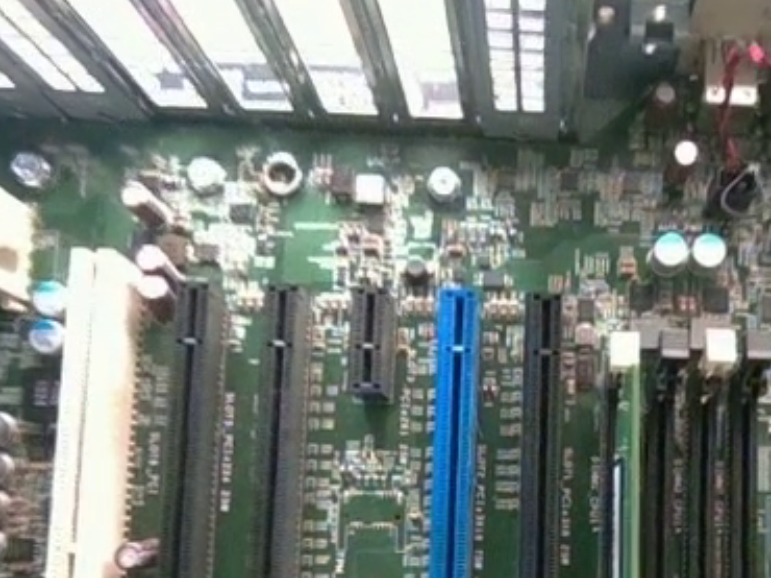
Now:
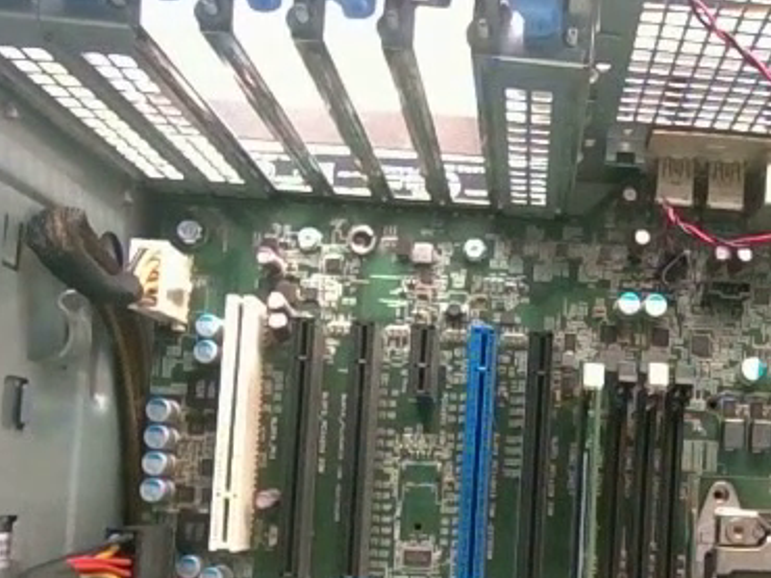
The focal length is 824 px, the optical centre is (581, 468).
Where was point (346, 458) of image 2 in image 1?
[259, 488]
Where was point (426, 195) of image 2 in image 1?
[373, 109]
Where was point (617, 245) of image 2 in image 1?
[649, 172]
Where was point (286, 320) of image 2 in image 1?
[167, 287]
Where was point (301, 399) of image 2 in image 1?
[188, 401]
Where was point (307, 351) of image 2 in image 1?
[197, 331]
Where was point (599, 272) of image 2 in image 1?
[623, 211]
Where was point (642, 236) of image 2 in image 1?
[686, 153]
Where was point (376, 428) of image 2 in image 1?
[305, 444]
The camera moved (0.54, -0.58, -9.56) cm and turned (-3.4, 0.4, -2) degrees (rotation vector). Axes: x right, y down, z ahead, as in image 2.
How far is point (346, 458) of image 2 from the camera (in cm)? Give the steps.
In image 1: (259, 488)
Lens distortion: small
Without the rotation = (259, 488) rotated by (3.4, -0.4, 2) degrees = (252, 428)
Shift in x = 252 - 346 = -94 px
Pixels from centre = 252 - 581 = -329 px
Depth = (focal length × move right - pixels from centre × move ahead) / shift = (824 × 0.54 - (-329) × (-9.56)) / (-94) = (444.96 - 3145.24) / (-94) = -2700.28 / (-94) = 28.7 cm
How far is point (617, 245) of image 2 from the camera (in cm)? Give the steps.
In image 1: (649, 172)
Lens distortion: small
Without the rotation = (649, 172) rotated by (3.4, -0.4, 2) degrees = (656, 118)
Shift in y = 118 - 245 = -127 px
Pixels from centre = 118 - 468 = -350 px
Depth = (focal length × move down - pixels from centre × move ahead) / shift = (824 × (-0.58) - (-350) × (-9.56)) / (-127) = (-477.92 - 3346) / (-127) = -3823.92 / (-127) = 30.1 cm
